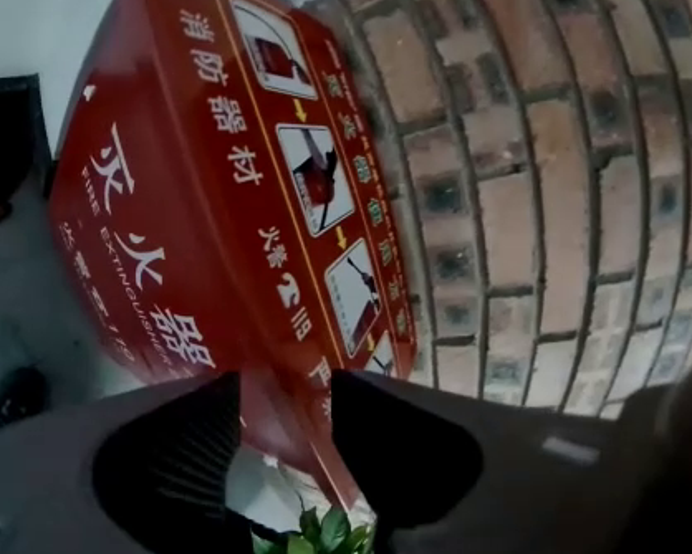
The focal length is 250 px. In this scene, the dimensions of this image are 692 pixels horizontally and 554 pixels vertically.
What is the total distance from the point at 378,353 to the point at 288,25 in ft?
0.83

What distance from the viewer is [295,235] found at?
119 millimetres

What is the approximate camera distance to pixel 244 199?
0.305ft

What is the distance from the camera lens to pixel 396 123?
0.738 feet

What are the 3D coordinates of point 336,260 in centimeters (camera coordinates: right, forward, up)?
(-0.5, 15.1, 1.0)

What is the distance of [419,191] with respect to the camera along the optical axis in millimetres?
249

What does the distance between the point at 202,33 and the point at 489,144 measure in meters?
0.24

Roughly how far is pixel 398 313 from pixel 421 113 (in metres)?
0.19

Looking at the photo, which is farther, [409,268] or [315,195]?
[409,268]

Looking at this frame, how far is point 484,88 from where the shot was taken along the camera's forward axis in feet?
0.60

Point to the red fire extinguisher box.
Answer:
[227, 200]

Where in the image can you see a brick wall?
[557, 166]

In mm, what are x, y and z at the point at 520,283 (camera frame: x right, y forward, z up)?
(186, 251, -10)

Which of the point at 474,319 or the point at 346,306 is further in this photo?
the point at 474,319

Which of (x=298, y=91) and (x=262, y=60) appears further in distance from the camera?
(x=298, y=91)

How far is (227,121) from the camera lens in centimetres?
8.4

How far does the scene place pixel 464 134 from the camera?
8.28 inches

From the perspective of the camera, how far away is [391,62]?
197 millimetres

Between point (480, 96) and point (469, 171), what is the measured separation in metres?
0.07
